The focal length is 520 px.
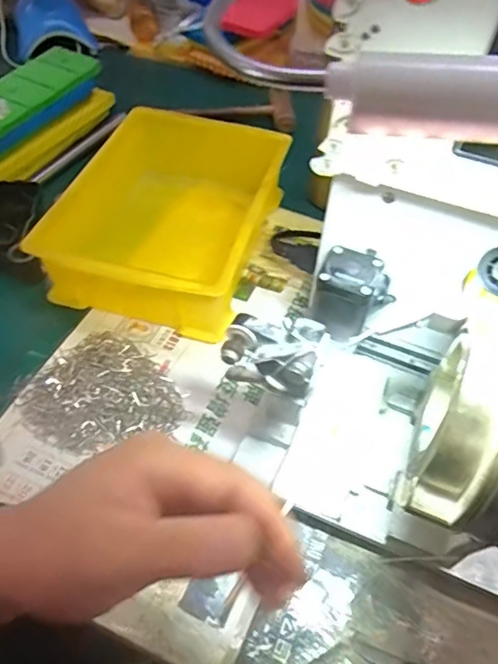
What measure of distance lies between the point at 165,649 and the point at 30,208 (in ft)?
1.39

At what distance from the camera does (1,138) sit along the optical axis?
21.22 inches

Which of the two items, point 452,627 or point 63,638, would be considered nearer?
point 452,627

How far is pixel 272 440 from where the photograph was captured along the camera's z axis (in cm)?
38.6

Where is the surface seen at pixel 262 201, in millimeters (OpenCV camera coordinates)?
(12, -119, 479)

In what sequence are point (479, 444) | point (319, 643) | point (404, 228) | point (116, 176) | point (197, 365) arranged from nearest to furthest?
point (479, 444)
point (319, 643)
point (404, 228)
point (197, 365)
point (116, 176)

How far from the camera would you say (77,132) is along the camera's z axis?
635mm

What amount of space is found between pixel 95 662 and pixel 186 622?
0.18 meters

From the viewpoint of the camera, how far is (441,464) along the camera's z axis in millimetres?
238

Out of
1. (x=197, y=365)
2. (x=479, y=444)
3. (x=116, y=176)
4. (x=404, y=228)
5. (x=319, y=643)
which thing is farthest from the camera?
(x=116, y=176)

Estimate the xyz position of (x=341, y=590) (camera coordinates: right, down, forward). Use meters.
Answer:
(0.061, 0.170, 0.346)

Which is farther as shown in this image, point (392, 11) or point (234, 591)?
point (234, 591)

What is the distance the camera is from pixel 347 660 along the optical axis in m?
0.32

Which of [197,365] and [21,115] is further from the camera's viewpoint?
[21,115]

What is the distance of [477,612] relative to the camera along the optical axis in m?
0.34

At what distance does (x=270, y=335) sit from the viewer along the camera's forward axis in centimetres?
31.4

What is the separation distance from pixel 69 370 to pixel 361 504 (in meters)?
0.25

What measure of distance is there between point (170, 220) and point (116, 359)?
0.19 meters

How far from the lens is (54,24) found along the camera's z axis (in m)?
0.74

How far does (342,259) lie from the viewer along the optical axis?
38.8 centimetres

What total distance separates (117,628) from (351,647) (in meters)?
0.15

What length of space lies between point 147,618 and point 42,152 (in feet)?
1.62

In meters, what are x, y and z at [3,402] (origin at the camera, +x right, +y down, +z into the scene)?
(-0.197, 0.056, 0.421)
